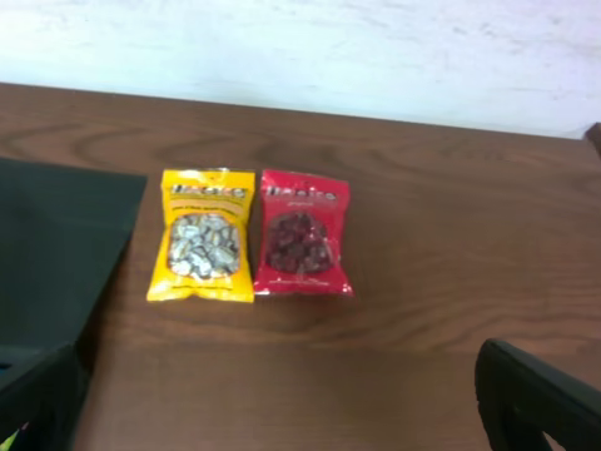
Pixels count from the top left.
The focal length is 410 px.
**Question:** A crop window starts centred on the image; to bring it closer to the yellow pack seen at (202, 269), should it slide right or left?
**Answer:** left

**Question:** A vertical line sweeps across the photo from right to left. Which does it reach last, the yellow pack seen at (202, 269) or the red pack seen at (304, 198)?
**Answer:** the yellow pack

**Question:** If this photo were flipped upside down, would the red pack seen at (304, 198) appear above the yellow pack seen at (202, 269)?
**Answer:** no

